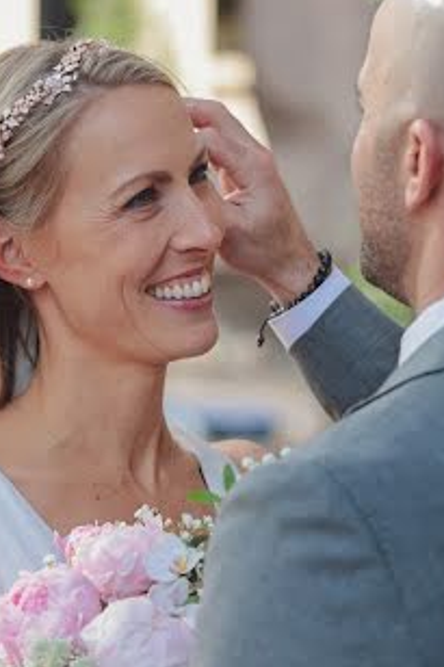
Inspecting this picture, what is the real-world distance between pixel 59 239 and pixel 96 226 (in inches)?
2.4

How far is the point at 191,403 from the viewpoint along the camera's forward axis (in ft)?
57.4

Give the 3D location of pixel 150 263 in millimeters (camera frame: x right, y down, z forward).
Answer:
(-89, -88, 2889)

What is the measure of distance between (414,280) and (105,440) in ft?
3.80

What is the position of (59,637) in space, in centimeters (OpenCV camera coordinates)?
(-16, 30, 229)

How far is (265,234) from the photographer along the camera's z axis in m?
3.15

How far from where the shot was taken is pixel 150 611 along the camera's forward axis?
2.29 metres

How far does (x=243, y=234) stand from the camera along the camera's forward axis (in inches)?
124

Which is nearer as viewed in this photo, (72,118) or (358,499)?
(358,499)

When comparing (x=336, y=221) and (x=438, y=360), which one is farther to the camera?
(x=336, y=221)

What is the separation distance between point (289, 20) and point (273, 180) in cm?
1025

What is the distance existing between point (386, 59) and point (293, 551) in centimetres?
43

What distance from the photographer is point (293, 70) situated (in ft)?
46.4

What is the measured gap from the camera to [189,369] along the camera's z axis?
35.7 meters

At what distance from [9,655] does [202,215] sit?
761 millimetres

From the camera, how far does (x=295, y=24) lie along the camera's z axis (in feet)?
43.8

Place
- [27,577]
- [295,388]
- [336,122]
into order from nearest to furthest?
1. [27,577]
2. [336,122]
3. [295,388]

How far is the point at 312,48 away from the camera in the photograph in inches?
539

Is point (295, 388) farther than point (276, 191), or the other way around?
point (295, 388)

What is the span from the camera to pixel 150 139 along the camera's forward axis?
2.92 meters

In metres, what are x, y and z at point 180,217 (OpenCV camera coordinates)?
(-0.05, -0.14, 2.89)

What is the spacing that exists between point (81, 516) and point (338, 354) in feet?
1.44

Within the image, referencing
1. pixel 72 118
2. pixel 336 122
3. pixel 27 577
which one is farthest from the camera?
pixel 336 122
